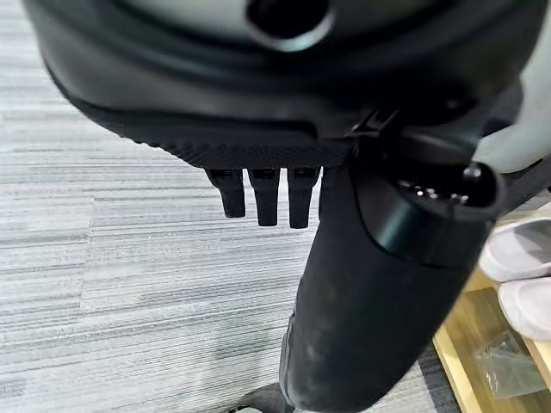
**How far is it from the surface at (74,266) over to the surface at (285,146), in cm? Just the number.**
66.1

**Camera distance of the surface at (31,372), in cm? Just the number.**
44.0

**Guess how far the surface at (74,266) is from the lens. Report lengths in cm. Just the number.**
54.3

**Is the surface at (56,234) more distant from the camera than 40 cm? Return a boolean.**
true

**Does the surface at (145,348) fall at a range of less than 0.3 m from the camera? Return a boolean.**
false

